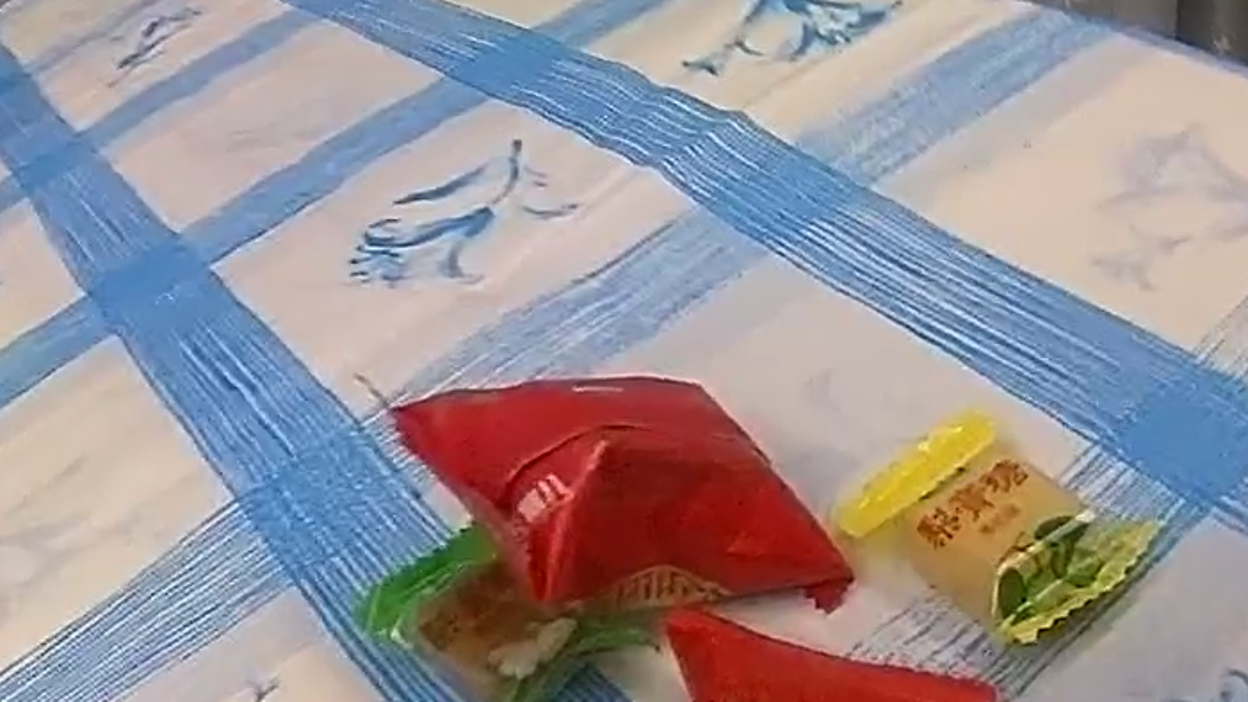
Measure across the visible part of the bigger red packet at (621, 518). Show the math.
True span: about 3.5 cm
Endpoints: (614, 375), (626, 612)
Span in the image = sqrt((626 - 614)^2 + (612 - 375)^2) = 237 px
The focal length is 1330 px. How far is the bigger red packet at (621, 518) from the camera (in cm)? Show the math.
Depth = focal length * true span / span in the image = 1330 * 3.5 / 237 = 19.6 cm
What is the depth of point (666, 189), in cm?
29.4
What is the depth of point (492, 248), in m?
0.29
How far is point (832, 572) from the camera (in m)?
0.20
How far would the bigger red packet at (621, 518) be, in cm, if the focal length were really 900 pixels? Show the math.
Depth = focal length * true span / span in the image = 900 * 3.5 / 237 = 13.3 cm
